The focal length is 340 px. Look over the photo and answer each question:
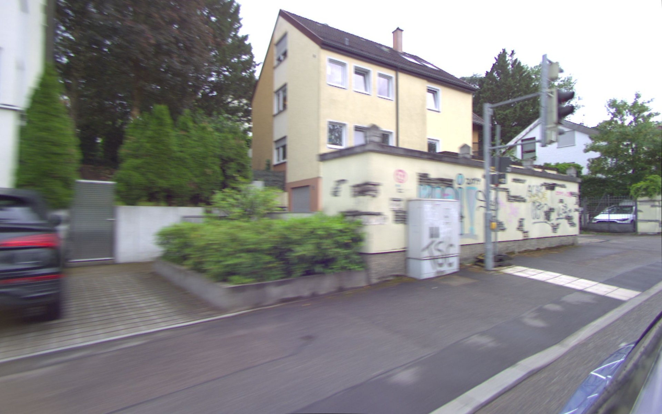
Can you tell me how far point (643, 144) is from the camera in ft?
67.9

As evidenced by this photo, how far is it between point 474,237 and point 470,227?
0.88 ft

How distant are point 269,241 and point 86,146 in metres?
26.6

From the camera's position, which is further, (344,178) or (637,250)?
(637,250)

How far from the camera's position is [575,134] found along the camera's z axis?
29.8 m

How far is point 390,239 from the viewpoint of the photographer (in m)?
6.33

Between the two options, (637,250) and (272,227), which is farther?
(637,250)

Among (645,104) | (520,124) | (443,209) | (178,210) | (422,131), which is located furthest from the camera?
(520,124)

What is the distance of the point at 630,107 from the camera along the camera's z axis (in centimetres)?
2276

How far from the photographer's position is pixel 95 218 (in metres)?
8.87

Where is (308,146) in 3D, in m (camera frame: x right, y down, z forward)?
(-0.81, -2.42, 15.28)

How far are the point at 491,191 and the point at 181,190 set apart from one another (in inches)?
324

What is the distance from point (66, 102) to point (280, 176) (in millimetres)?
9601

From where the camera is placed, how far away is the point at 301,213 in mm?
6110

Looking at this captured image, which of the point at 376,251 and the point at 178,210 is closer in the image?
the point at 376,251

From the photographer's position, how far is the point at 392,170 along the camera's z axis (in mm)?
6438

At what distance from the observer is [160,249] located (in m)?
7.30

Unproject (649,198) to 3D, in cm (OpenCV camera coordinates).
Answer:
(1643, -20, 1741)

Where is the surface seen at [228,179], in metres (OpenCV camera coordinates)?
(-3.16, -0.72, 10.98)

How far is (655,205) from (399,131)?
44.1 ft

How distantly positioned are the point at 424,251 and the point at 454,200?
1.27 metres

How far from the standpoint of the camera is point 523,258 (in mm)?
8241

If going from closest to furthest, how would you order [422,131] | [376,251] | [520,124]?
[376,251] → [422,131] → [520,124]
